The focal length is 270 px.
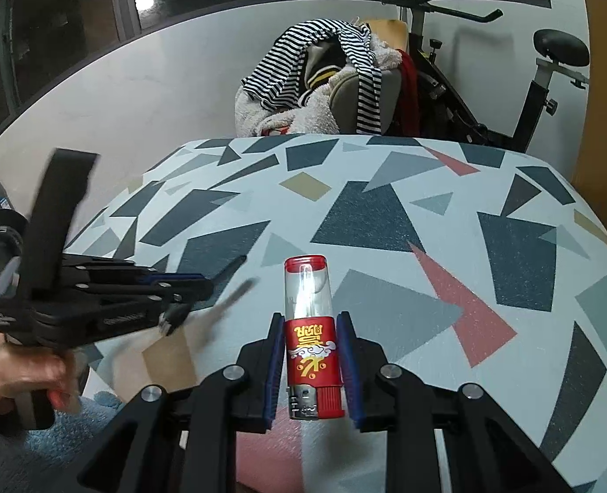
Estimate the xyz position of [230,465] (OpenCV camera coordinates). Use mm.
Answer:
(-18, 52, 47)

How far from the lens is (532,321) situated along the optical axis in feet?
0.521

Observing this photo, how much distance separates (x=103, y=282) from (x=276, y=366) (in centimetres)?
17.6

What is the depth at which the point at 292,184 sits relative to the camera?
1.299 feet

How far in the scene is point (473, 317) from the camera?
180mm

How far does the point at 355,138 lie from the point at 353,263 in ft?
1.189

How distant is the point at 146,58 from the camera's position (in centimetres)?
78.2

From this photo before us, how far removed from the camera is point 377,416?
61mm

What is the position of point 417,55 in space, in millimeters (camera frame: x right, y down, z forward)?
(460, -795, 837)

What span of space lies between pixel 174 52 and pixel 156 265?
105.2 centimetres

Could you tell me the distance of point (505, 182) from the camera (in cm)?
32.0

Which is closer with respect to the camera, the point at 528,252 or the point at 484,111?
the point at 528,252

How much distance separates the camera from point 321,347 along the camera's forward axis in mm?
116

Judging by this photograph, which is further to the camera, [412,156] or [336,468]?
[412,156]

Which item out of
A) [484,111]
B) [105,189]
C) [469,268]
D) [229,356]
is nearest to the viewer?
[229,356]

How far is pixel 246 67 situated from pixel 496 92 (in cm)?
110.7

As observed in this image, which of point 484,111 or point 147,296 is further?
point 484,111

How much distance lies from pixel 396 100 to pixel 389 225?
2.276ft

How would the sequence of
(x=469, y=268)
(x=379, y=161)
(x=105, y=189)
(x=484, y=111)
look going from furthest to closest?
(x=105, y=189) → (x=484, y=111) → (x=379, y=161) → (x=469, y=268)

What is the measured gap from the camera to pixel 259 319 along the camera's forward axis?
22.2 centimetres

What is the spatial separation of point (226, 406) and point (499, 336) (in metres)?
0.200

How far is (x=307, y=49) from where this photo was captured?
701mm

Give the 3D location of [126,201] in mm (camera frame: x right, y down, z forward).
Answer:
(-394, -104, 504)
